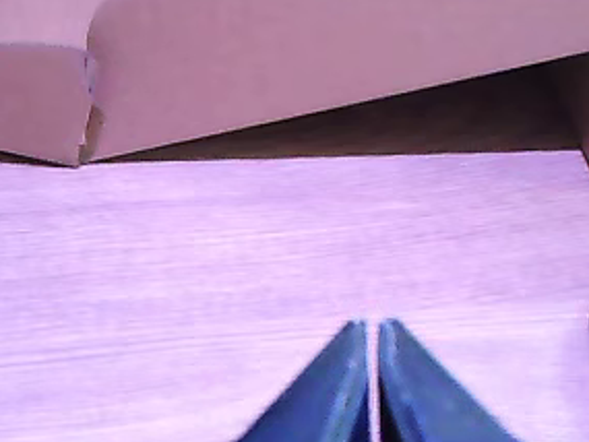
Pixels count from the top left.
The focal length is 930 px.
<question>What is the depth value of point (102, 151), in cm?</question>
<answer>34.3 centimetres</answer>
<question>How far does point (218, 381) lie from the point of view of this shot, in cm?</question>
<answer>27.5 centimetres</answer>
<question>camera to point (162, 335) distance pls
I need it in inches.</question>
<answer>11.3 inches</answer>
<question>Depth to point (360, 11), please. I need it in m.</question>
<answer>0.311 metres</answer>
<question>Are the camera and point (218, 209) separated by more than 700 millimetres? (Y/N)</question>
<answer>N</answer>
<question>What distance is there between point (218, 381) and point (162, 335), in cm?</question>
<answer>2.4 centimetres</answer>
